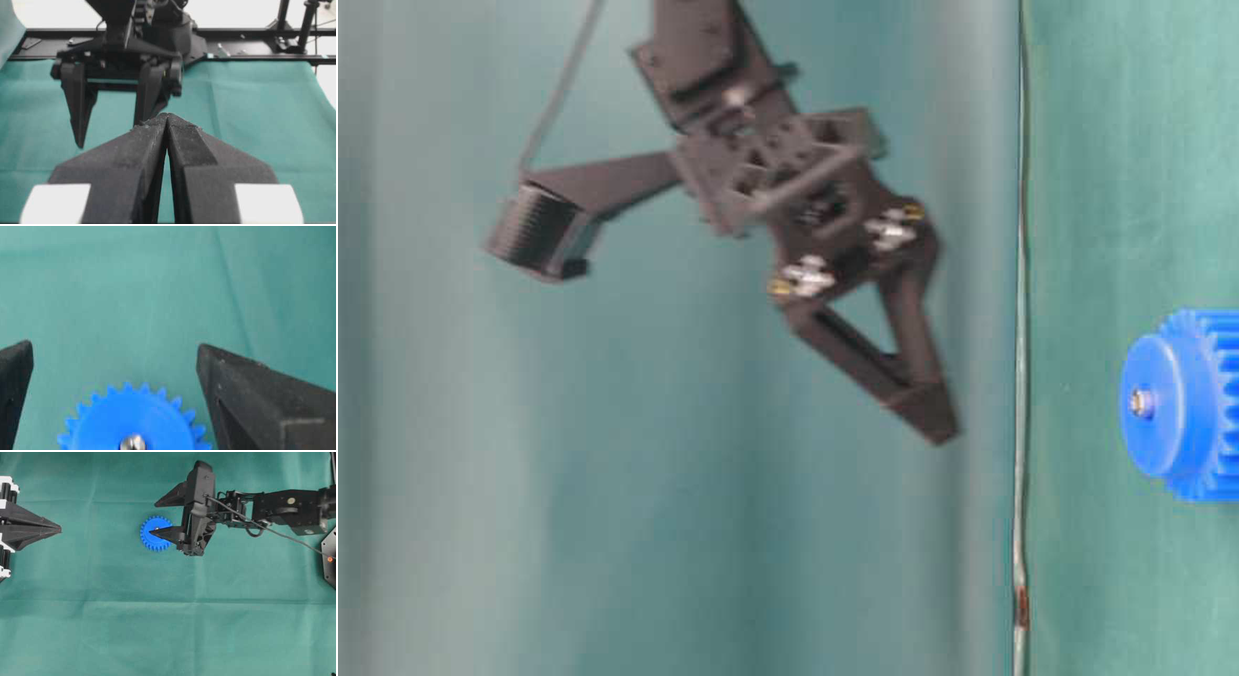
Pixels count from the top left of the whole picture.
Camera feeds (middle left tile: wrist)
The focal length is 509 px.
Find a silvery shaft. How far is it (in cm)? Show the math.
Pixel: (133, 447)
Opposite edges: (119, 448), (146, 448)
Apparent span = 146 - 119 = 27 px
Real span ≈ 1.3 cm
Depth = focal length · real span / apparent span = 509 · 1.3 / 27 = 24.5 cm
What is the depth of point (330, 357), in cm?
30.7
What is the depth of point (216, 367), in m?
0.136
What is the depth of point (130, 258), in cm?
34.6
